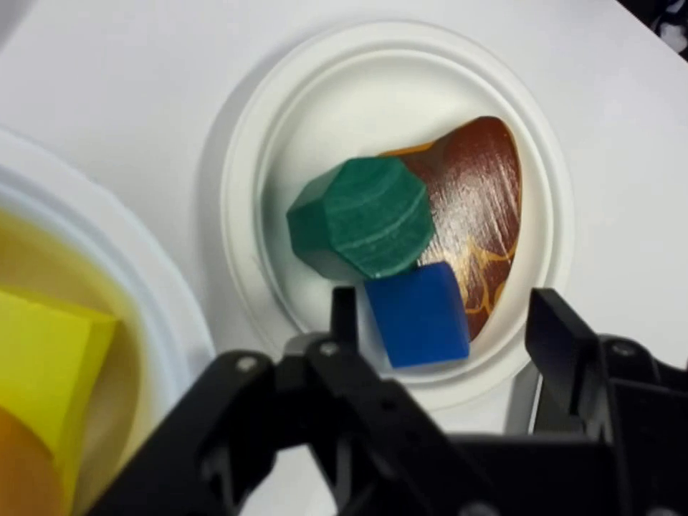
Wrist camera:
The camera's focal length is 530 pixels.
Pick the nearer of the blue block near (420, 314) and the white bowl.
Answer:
The white bowl.
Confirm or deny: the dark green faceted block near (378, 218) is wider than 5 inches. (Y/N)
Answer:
N
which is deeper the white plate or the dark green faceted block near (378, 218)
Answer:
That's the white plate.
